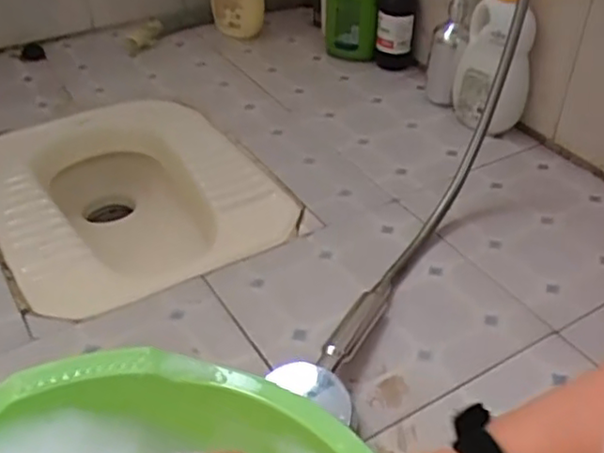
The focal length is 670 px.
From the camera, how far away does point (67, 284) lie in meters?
0.82

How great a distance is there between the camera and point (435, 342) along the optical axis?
0.73 m

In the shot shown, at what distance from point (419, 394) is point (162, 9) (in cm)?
103.5

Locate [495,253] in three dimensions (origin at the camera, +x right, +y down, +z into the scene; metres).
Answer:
(0.250, 0.035, 0.851)

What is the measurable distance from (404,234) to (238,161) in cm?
29.7

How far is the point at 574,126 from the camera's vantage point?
3.174 feet

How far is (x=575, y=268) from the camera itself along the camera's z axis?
32.50 inches

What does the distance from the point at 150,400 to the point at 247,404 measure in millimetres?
71

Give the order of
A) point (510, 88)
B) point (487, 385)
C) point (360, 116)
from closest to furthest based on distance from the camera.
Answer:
point (487, 385) < point (510, 88) < point (360, 116)

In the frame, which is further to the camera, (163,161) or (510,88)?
(163,161)

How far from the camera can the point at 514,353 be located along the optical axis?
72.5 centimetres

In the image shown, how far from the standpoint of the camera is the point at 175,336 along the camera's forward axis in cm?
74.2

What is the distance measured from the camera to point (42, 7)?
128.0cm

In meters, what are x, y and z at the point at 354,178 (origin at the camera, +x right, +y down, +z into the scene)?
(0.078, -0.071, 0.978)

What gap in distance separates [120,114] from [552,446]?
925 millimetres

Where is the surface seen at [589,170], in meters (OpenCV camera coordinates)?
(0.441, -0.086, 1.004)

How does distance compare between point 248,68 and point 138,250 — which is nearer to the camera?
point 138,250

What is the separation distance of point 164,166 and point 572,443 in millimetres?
909

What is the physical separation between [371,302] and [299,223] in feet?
0.65

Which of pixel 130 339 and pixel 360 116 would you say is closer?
pixel 130 339

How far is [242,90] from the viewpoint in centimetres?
118.2

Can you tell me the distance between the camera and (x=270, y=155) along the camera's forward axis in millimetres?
1029

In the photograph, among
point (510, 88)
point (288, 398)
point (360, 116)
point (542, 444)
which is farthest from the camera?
point (360, 116)
